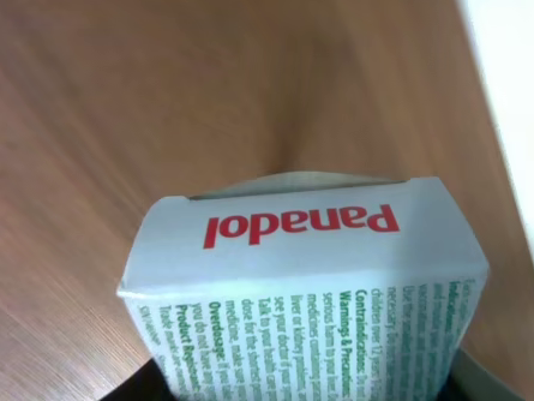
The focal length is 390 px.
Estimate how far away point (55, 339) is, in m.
0.318
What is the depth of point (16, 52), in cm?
27.1
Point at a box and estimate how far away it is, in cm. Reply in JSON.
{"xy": [299, 293], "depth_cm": 5.3}
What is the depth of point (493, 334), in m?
0.582
